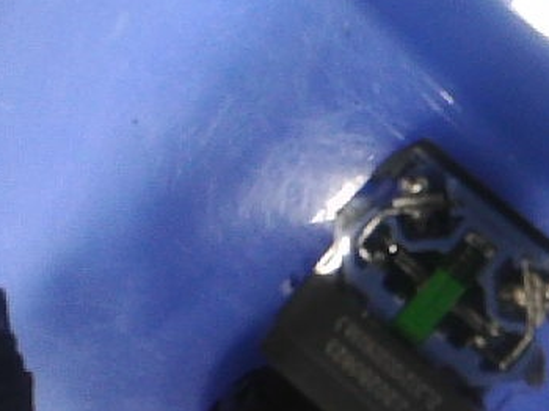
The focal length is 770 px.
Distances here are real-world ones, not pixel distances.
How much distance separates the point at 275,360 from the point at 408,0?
5.9 cm

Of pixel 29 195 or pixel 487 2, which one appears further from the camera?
pixel 29 195

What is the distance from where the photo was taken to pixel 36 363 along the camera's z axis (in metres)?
0.152

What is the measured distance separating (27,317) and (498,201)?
0.093 metres

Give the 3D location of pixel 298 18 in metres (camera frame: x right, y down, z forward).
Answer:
(0.004, -0.033, 0.134)

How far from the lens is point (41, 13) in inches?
5.73

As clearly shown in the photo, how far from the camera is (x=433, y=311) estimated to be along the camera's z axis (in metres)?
0.106

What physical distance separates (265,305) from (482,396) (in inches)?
1.80

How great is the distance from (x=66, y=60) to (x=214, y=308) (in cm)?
5.4

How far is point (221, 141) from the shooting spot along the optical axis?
0.139m

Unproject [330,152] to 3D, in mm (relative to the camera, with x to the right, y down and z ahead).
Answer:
(10, -9, 135)

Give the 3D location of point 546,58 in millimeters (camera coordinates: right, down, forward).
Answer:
(37, -20, 103)

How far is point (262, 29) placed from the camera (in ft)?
0.446

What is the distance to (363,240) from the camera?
107 millimetres

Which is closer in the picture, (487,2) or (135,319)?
(487,2)

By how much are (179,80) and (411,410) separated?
71 millimetres

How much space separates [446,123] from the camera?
0.426ft

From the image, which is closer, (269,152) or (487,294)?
(487,294)

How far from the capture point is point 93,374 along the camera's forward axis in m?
0.149

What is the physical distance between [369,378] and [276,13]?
0.066m

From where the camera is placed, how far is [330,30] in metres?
0.133
